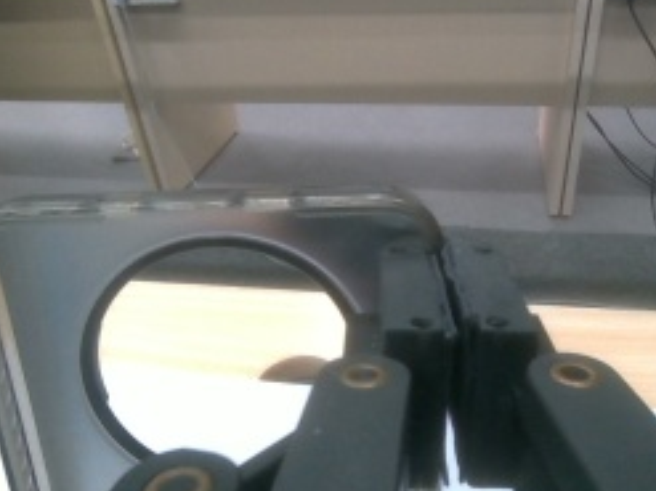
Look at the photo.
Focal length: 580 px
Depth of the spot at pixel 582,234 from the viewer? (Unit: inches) 59.3 in.
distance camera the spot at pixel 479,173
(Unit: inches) 72.3 in.
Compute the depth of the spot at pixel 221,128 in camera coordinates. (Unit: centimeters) 210.6 cm.
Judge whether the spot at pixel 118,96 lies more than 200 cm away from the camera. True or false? False.
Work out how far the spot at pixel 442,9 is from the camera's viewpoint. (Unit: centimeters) 135.3 cm.
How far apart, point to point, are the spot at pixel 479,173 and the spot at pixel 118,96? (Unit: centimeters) 110.4 cm.
